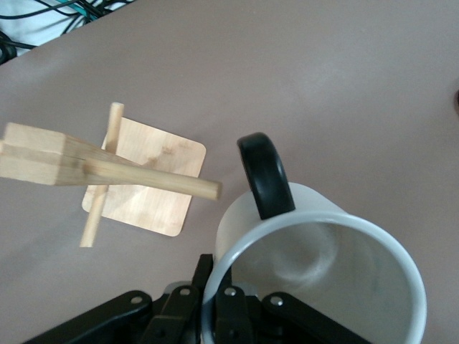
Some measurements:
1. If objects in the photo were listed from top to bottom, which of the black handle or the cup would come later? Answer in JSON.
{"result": "the cup"}
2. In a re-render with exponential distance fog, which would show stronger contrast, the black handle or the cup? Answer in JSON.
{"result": "the black handle"}
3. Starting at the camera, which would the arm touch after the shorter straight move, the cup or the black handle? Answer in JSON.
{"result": "the black handle"}
